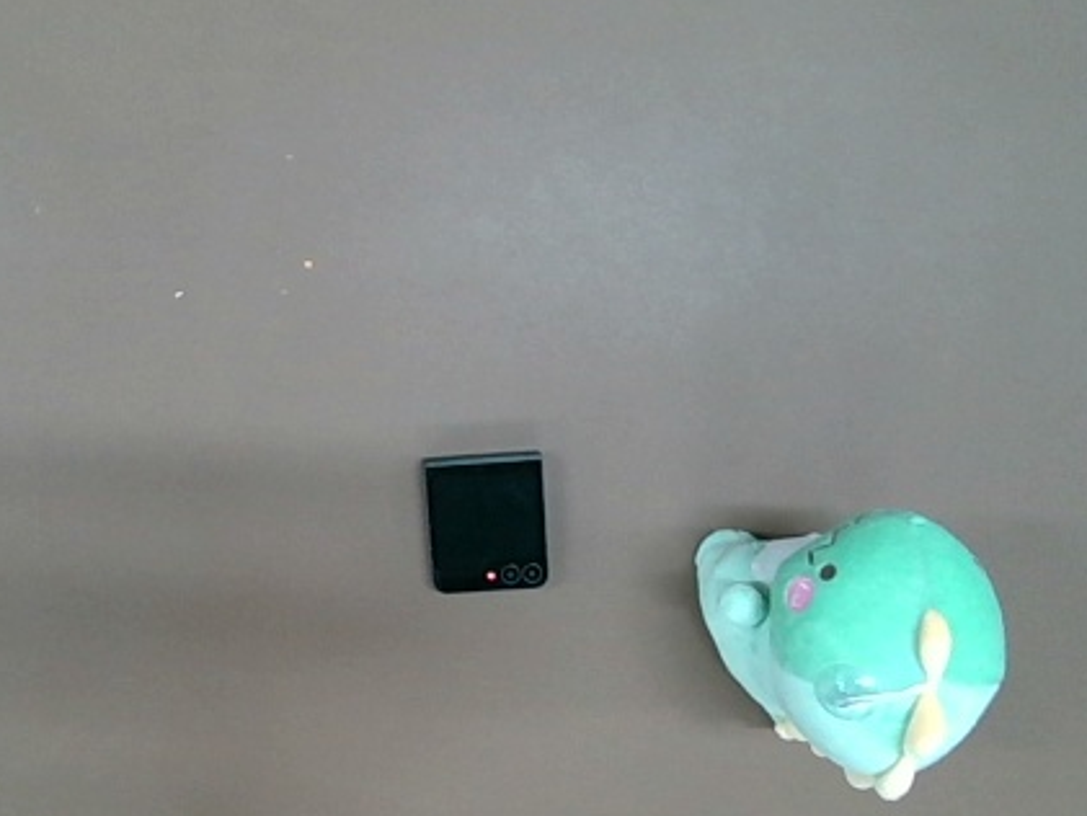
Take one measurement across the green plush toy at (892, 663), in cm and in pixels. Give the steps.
True size ≈ 13.9 cm
Edges: (779, 537), (962, 741)
Apparent size = √((962 − 779)² + (741 − 537)²) = 274 px
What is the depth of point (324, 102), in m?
0.584
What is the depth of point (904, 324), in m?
0.587
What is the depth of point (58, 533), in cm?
63.6
